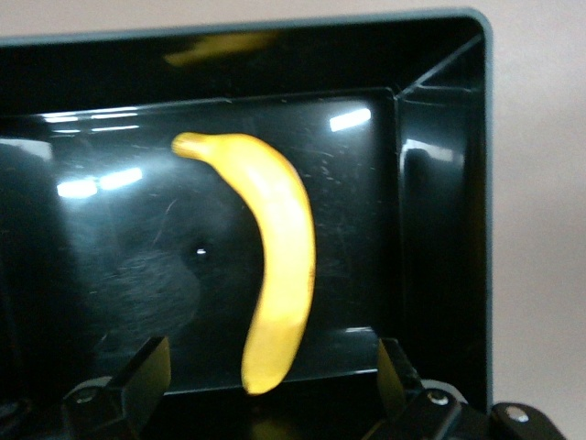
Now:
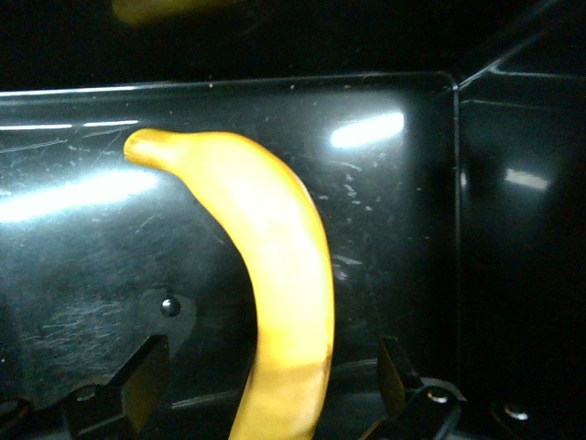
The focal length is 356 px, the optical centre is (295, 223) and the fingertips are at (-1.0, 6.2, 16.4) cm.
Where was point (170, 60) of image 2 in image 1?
[203, 87]
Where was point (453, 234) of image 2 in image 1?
[397, 199]
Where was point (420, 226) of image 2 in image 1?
[374, 194]
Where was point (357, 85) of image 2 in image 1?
[327, 98]
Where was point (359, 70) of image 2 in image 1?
[328, 88]
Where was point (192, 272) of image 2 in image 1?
[219, 229]
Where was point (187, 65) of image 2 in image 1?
[212, 89]
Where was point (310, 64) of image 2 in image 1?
[295, 86]
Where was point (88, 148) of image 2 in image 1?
[146, 145]
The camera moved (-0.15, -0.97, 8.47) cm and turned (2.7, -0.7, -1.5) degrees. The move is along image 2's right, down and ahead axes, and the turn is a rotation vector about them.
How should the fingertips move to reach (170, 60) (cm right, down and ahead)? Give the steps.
In image 1: (203, 87)
Lens distortion: small
With the camera's turn undone = (203, 87) rotated by (-2.7, 0.7, 1.5) degrees = (212, 104)
Parallax in y = 104 - 60 = 44 px
Pixels from centre = 104 - 223 = -119 px
Depth = (focal length × move down - pixels from centre × move ahead) / parallax = (356 × (-0.97) - (-119) × 8.47) / 44 = (-345.32 - (-1007.93)) / 44 = 662.61 / 44 = 15.1 cm
Right of the camera = (x - centre x) × depth / focal length = (170 - 295) × 15.1 / 356 = -5.3 cm
Down from the camera = (y - centre y) × depth / focal length = (60 - 223) × 15.1 / 356 = -6.9 cm
From the fingertips = (right, down, depth) - fingertips = (-5.3, -6.9, 15.1) - (-1.0, 6.2, 16.4) = (-4.3, -13.1, -1.3) cm
Between the fingers? no
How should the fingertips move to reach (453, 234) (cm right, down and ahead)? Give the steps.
In image 1: (397, 199)
Lens distortion: small
With the camera's turn undone = (397, 199) rotated by (-2.7, 0.7, 1.5) degrees = (402, 218)
Parallax in x = 402 - 453 = -51 px
Pixels from centre = 402 - 295 = 107 px
Depth = (focal length × move right - pixels from centre × move ahead) / parallax = (356 × (-0.15) - 107 × 8.47) / (-51) = (-53.4 - 906.29) / (-51) = -959.69 / (-51) = 18.8 cm
Right of the camera = (x - centre x) × depth / focal length = (453 - 295) × 18.8 / 356 = 8.3 cm
Down from the camera = (y - centre y) × depth / focal length = (234 - 223) × 18.8 / 356 = 0.6 cm
From the fingertips = (right, down, depth) - fingertips = (8.3, 0.6, 18.8) - (-1.0, 6.2, 16.4) = (9.3, -5.6, 2.4) cm
Between the fingers? no
